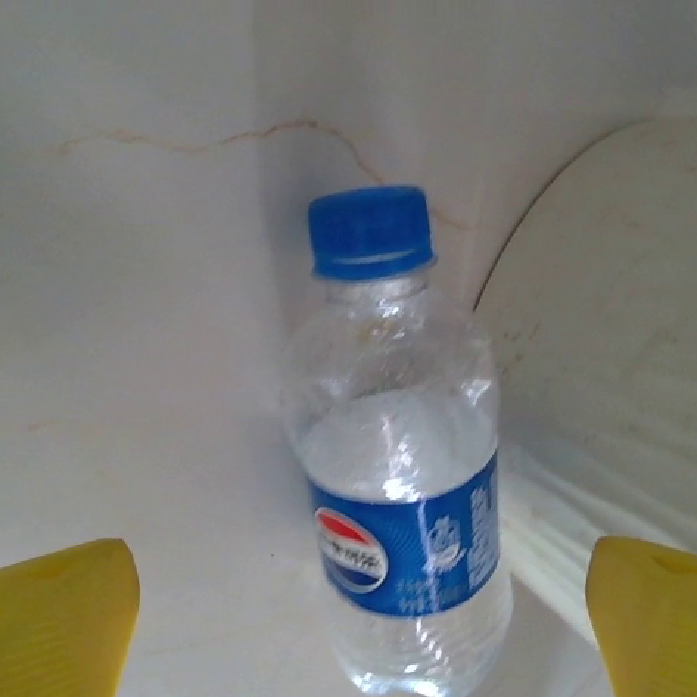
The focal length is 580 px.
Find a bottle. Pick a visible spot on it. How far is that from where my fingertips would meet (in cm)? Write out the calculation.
Where the fingertips would meet: at (361, 568), depth ~ 9.4 cm
Bottle: at (391, 382), depth ~ 14.3 cm
Ahead = object depth - fingertip depth = 14.3 - 9.4 = 4.9 cm
Right of the fingertips ~ 0.8 cm
Down from the fingertips ~ -2.8 cm
Distance = sqrt(ahead**2 + right**2 + down**2) = sqrt(4.9**2 + 0.8**2 + (-2.8)**2) = 5.7 cm
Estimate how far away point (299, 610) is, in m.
0.21
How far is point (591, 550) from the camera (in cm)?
17.3
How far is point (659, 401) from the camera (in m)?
0.15
